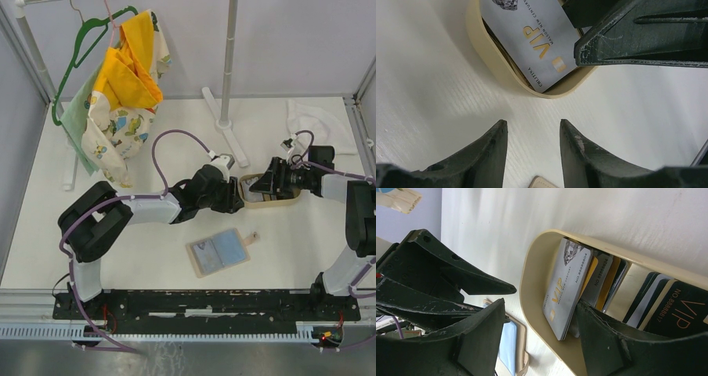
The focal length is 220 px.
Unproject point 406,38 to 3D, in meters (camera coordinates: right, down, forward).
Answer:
(-0.091, -0.037, 0.144)

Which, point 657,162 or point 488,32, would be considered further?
point 657,162

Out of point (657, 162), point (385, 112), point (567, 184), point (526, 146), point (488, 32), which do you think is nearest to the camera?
point (567, 184)

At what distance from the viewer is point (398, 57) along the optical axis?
0.465ft

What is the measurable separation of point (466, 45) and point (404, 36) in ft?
0.133

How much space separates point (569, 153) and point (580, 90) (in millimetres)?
129

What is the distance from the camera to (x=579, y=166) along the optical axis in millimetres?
79

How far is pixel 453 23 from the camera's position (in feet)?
0.522

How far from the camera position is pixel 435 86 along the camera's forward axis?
15.3 cm

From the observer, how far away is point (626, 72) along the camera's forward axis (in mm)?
259

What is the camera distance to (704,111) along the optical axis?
1.179 ft

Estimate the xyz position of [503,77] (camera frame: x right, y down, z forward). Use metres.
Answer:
(-0.028, -0.012, 0.159)

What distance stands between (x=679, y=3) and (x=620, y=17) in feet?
0.095

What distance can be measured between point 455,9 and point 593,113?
0.160 metres

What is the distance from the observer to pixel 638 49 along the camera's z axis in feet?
0.390

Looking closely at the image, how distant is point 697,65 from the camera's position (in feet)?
0.380

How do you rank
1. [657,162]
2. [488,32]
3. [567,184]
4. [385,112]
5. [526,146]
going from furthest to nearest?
[657,162] > [526,146] > [488,32] > [385,112] > [567,184]

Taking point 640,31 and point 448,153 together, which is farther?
point 448,153

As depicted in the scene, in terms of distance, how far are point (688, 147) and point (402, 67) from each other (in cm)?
38.2

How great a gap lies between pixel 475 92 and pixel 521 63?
4.2cm

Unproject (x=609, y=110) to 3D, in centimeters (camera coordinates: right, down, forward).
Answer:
(7.5, 1.9, 24.4)

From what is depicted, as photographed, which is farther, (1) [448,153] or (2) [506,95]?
(2) [506,95]

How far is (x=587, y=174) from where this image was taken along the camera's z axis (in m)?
0.067
